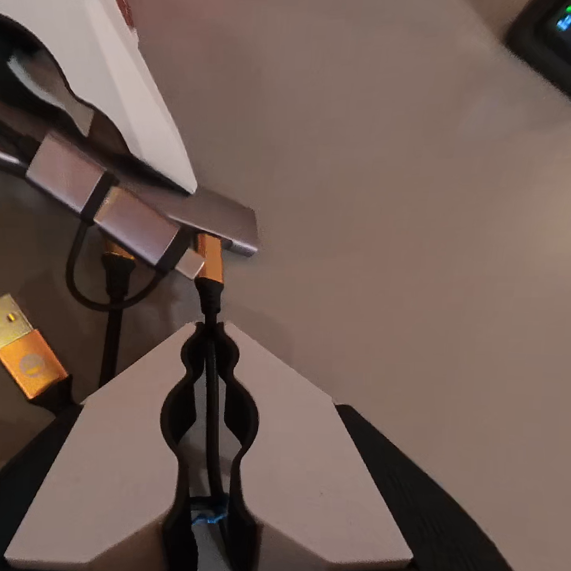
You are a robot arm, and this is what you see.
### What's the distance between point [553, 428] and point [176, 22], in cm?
26.8

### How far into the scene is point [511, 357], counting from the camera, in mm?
222

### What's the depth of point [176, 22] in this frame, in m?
0.234

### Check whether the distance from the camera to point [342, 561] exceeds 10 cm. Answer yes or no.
No.

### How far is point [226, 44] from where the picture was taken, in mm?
241

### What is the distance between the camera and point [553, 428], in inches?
8.4

